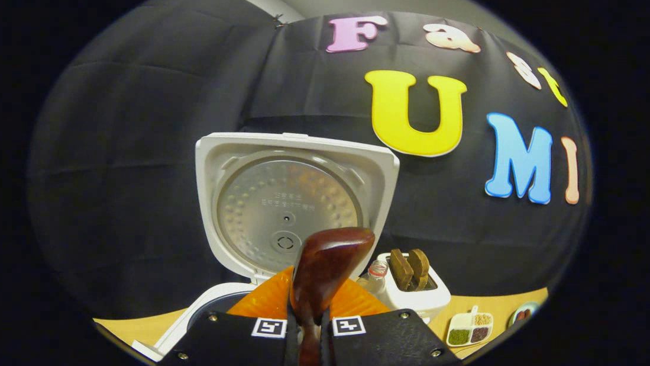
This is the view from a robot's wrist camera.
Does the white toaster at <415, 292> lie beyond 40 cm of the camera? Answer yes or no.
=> no
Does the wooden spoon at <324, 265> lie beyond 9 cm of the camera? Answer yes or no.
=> no
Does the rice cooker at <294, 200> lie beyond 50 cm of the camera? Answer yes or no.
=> no
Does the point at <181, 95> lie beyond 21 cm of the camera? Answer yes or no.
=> yes
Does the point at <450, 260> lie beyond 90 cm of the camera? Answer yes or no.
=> no
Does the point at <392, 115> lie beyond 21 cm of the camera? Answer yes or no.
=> yes
